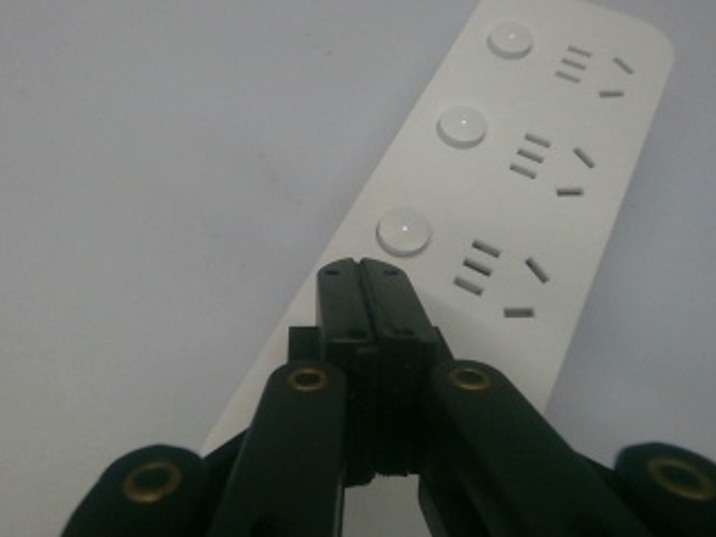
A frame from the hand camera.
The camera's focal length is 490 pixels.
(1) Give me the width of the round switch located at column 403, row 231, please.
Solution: Something like 0.6 inches.
